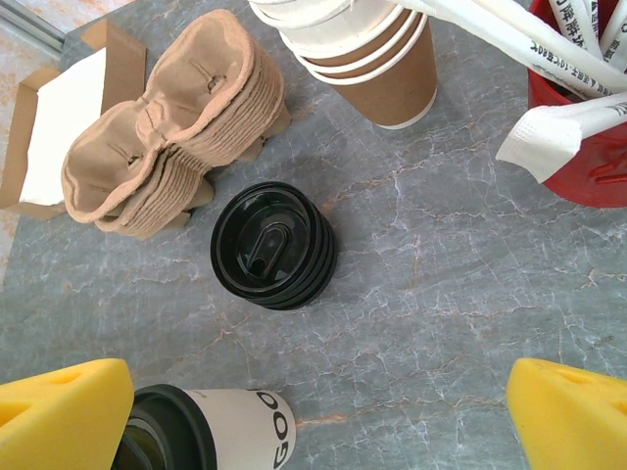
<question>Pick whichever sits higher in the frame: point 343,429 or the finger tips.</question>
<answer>the finger tips</answer>
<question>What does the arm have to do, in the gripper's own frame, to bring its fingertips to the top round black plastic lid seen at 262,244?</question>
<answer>left 4.3 cm, then down 6.6 cm, then forward 19.5 cm</answer>
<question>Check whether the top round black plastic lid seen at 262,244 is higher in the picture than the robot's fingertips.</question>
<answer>yes</answer>
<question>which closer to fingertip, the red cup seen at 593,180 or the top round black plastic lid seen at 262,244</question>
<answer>red cup</answer>
